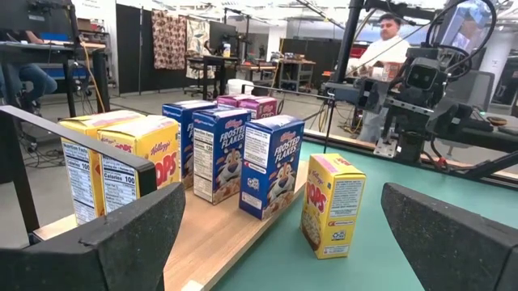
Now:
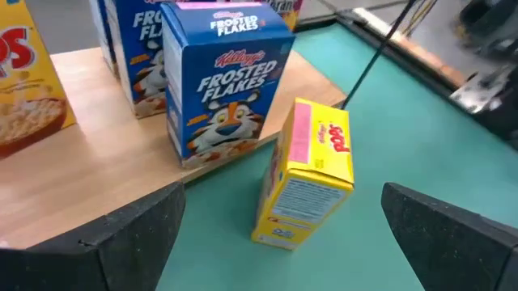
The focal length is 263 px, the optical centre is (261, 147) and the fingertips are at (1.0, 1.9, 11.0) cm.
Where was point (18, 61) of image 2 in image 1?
[171, 171]
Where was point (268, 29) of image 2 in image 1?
[294, 121]
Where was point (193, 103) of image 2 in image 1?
[271, 164]
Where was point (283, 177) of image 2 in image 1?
[331, 183]
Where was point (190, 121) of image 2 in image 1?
[270, 176]
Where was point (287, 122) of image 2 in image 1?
[312, 169]
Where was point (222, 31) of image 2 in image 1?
[280, 124]
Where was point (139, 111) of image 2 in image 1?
[216, 198]
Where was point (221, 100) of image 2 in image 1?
[281, 161]
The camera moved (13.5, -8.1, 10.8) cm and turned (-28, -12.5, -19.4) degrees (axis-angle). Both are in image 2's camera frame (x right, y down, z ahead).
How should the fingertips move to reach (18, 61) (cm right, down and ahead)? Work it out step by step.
In image 1: (171, 171)
Lens distortion: small
With the camera's turn undone = (171, 171) rotated by (28, 12.5, 19.4) degrees = (246, 16)
Shift in x = 246 - 18 = 228 px
Pixels from centre = 246 - 261 = -15 px
Depth = (focal length * move right - pixels from centre * move ahead) / shift = (263 * 13.5 - (-15) * 10.8) / 228 = (3550.5 - (-162)) / 228 = 3712.5 / 228 = 16.3 cm
Right of the camera ≈ -15.3 cm
Down from the camera ≈ -5.4 cm
Offset = (right, down, depth) - fingertips = (-15.3, -5.4, 16.3) - (1.0, 1.9, 11.0) = (-16.3, -7.3, 5.3) cm
If I closed now, would that point be between the fingertips? no
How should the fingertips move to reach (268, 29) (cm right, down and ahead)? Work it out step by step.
In image 1: (294, 121)
Lens distortion: small
With the camera's turn undone = (294, 121) rotated by (28, 12.5, 19.4) degrees = (401, -4)
Shift in x = 401 - 268 = 133 px
Pixels from centre = 401 - 261 = 140 px
Depth = (focal length * move right - pixels from centre * move ahead) / shift = (263 * 13.5 - 140 * 10.8) / 133 = (3550.5 - 1512) / 133 = 2038.5 / 133 = 15.3 cm
Right of the camera = (x - centre x) * depth / focal length = (268 - 261) * 15.3 / 263 = 0.4 cm
Down from the camera = (y - centre y) * depth / focal length = (29 - 147) * 15.3 / 263 = -6.9 cm
Offset = (right, down, depth) - fingertips = (0.4, -6.9, 15.3) - (1.0, 1.9, 11.0) = (-0.6, -8.8, 4.3) cm
If I closed now, would that point be between the fingertips? no
